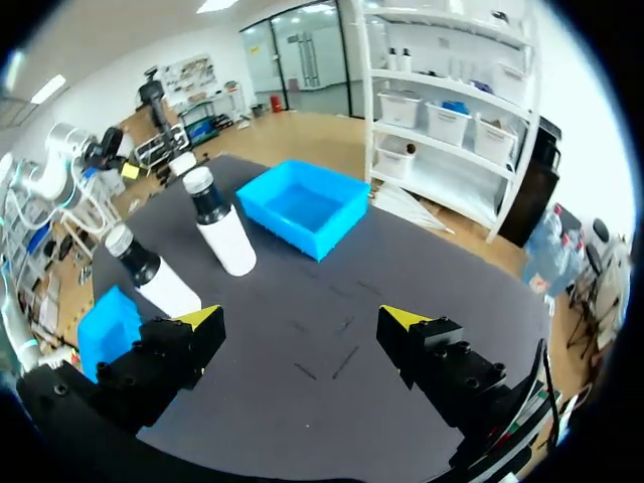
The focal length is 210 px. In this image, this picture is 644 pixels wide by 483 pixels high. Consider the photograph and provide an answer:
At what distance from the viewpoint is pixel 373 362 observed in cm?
24.5

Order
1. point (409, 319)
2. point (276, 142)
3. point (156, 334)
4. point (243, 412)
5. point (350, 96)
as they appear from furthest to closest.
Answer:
point (350, 96)
point (276, 142)
point (243, 412)
point (409, 319)
point (156, 334)

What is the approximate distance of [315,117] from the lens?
11.160 feet

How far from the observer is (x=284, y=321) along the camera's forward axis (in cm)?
30.4

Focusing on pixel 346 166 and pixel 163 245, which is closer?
pixel 163 245

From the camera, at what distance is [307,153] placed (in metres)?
2.378

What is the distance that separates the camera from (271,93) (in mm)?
3980

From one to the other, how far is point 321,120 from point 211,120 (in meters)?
2.181

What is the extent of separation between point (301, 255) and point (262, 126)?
3.725 metres

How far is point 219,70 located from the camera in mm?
3286

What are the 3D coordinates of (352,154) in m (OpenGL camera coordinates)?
(0.474, 0.910, -2.237)

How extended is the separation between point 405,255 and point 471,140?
1.324m

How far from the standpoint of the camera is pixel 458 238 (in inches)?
46.78

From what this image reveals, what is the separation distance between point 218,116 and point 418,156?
396.3cm

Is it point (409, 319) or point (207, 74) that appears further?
point (207, 74)

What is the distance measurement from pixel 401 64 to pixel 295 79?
3252 millimetres

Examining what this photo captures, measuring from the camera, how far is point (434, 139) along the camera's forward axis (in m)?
1.063

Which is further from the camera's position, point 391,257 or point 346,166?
point 346,166

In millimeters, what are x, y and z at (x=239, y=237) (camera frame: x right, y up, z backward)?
(-111, -4, -325)

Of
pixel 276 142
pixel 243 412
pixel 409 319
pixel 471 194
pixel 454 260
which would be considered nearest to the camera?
pixel 409 319

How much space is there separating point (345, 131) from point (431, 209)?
6.316ft

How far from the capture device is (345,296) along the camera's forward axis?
12.69 inches

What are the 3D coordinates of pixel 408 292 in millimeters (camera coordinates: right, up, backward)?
(157, -91, -309)
